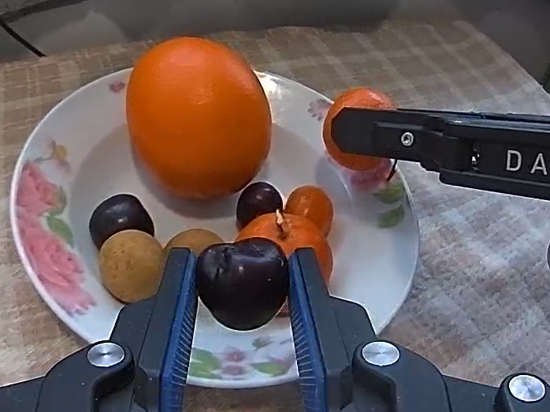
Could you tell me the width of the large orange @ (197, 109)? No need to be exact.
6 centimeters.
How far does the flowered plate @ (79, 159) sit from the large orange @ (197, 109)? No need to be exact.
6 centimeters.
